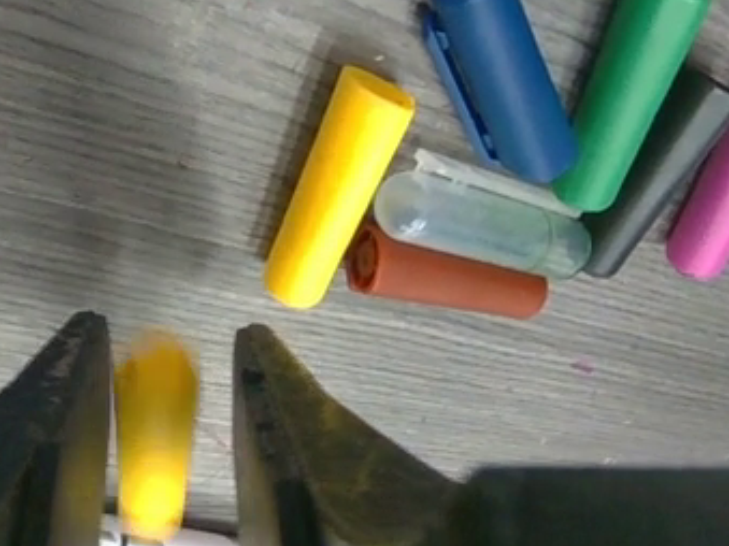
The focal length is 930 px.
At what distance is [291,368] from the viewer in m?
0.119

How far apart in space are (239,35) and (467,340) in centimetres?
9.4

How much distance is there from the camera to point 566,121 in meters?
0.152

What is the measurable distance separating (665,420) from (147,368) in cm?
16.0

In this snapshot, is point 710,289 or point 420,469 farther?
point 710,289

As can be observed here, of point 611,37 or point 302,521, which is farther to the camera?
point 611,37

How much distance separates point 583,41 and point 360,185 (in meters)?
0.044

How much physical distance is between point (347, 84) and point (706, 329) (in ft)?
0.436

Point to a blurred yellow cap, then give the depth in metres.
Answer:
(153,433), 0.136 metres

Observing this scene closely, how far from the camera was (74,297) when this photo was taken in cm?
14.9

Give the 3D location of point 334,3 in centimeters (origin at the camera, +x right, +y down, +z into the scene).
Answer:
(-0.5, -3.8, 13.0)

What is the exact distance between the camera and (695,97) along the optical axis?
0.160 m

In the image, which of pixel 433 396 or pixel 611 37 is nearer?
pixel 611 37

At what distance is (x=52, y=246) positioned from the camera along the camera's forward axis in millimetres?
139

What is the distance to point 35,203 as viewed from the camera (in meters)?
0.132

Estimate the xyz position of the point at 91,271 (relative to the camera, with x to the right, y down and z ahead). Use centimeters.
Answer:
(-4.4, 0.0, 14.6)

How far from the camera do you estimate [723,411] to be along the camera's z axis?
265 mm

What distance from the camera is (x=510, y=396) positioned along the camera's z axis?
221 millimetres
